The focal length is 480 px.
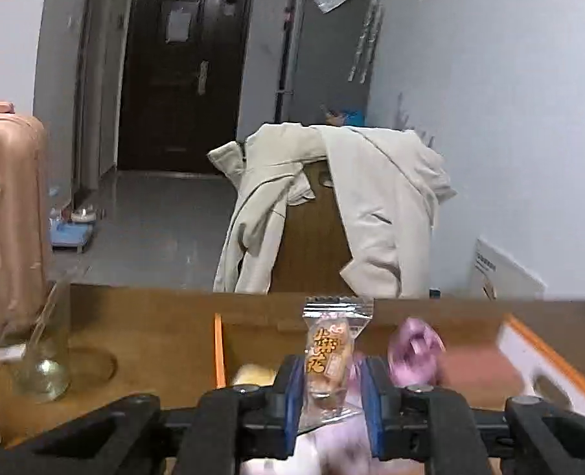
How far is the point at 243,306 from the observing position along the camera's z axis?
2.094ft

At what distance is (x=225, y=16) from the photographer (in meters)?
4.293

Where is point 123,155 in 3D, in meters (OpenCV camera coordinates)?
(-1.686, -0.807, 4.571)

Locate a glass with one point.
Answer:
(42, 341)

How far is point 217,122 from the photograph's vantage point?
4597mm

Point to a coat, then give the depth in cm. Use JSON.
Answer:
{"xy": [378, 204], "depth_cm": 117.9}

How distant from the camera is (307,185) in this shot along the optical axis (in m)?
1.174

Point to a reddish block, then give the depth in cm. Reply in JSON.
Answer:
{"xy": [473, 367], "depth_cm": 47.6}

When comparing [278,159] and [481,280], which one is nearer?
[278,159]

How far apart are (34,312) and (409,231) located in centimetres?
91.3

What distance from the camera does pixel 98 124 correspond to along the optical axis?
3.845 m

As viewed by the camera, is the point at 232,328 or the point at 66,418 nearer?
the point at 66,418

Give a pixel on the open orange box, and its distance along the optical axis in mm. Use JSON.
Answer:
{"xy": [563, 367], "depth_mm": 410}

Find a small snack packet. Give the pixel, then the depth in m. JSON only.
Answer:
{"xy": [330, 358], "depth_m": 0.161}

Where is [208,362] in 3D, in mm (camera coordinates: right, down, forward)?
(-91, 132, 499)

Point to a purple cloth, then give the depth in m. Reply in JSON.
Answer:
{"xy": [418, 350], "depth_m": 0.438}

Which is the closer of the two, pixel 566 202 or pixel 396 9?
pixel 566 202

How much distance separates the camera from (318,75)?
295.2cm

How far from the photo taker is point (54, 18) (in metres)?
2.394

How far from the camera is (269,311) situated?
0.629m

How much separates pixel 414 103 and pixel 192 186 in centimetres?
250.9

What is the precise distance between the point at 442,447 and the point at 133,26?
4.872m

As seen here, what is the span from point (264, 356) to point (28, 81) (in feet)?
8.148
